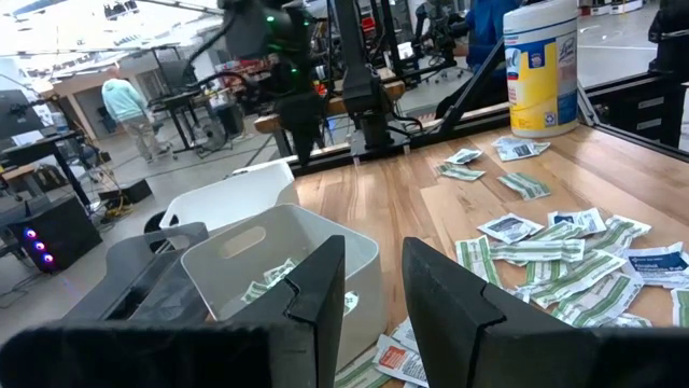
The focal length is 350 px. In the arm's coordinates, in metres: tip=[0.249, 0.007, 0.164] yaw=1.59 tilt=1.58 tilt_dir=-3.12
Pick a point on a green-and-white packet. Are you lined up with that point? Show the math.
Green-and-white packet: at (592, 307)
Spot straight below the gripper: below the image
Offset right in the image ≈ 0.139 m
Offset up in the image ≈ 0.121 m
Image right, in the arm's axes = (cos(yaw), sin(yaw)) = (cos(1.59), sin(1.59)) = (-0.019, 1.000)
Image up, in the arm's axes = (-sin(yaw), cos(yaw)) = (-1.000, -0.019)
Move = offset right · image right + offset up · image up = 0.139 · (-0.019, 1.000) + 0.121 · (-1.000, -0.019) = (-0.124, 0.137) m
Target = tip + move = (0.249, 0.007) + (-0.124, 0.137) = (0.125, 0.144) m
Length of the move = √((-0.124)² + 0.137²) = 0.185 m
Lined up (within 0.02 m)? 0.185 ≥ 0.02, so no
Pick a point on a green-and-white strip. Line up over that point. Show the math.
Green-and-white strip: at (601, 263)
Spot straight below the gripper: below the image
Offset right in the image ≈ 0.174 m
Offset up in the image ≈ 0.165 m
Image right, in the arm's axes = (cos(yaw), sin(yaw)) = (cos(1.59), sin(1.59)) = (-0.019, 1.000)
Image up, in the arm's axes = (-sin(yaw), cos(yaw)) = (-1.000, -0.019)
Move = offset right · image right + offset up · image up = 0.174 · (-0.019, 1.000) + 0.165 · (-1.000, -0.019) = (-0.168, 0.171) m
Target = tip + move = (0.249, 0.007) + (-0.168, 0.171) = (0.081, 0.178) m
Length of the move = √((-0.168)² + 0.171²) = 0.240 m
Lined up to begin with (within 0.02 m)? 0.240 ≥ 0.02, so no
